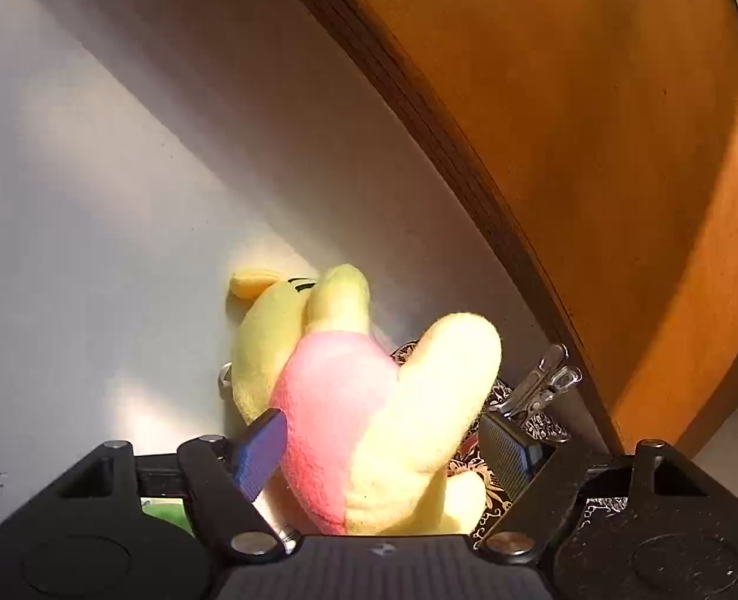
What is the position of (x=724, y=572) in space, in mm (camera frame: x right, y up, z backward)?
(50, -38, -37)

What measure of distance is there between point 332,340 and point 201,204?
0.475 feet

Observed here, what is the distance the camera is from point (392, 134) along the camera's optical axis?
0.264 metres

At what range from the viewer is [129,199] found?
0.234 m

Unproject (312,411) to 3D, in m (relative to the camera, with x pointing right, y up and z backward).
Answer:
(-0.021, -0.041, -0.158)

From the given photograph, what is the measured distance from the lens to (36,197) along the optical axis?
210 millimetres

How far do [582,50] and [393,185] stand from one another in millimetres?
150

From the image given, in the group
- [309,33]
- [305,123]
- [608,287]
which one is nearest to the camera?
[309,33]

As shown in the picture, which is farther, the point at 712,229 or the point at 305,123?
the point at 712,229

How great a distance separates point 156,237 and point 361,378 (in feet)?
0.575

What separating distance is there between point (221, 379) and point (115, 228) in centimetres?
13.4

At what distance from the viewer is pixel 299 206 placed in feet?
0.889

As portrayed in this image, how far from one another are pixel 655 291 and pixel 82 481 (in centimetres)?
39.0

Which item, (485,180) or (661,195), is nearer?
(485,180)

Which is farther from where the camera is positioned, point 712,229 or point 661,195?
point 712,229

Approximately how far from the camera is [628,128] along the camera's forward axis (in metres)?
0.229

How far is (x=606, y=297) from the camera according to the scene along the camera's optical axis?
0.975ft

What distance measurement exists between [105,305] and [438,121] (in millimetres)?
240

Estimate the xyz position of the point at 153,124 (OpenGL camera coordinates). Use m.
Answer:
(-0.125, 0.103, -0.218)

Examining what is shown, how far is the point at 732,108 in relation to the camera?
0.804 feet

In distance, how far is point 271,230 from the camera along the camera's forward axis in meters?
0.273

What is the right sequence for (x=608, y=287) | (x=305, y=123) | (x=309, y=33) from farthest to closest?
(x=608, y=287) > (x=305, y=123) > (x=309, y=33)

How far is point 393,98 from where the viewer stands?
238mm
